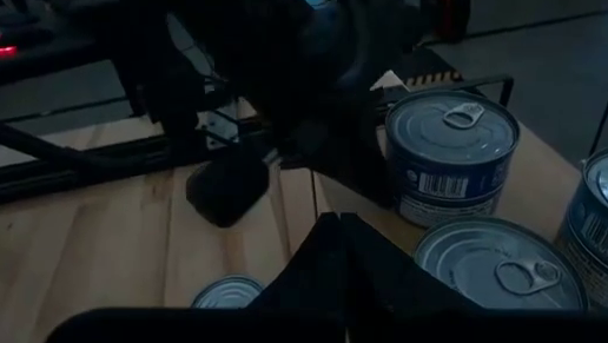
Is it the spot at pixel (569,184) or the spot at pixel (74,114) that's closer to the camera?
The spot at pixel (569,184) is closer to the camera.
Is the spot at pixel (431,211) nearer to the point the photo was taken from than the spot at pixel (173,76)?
Yes
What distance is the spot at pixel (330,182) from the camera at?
I'd say 21.0 inches.
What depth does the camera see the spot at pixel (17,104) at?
Somewhere near 100.8 inches.
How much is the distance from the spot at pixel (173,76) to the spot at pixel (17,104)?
Somewhere around 107.7 inches.
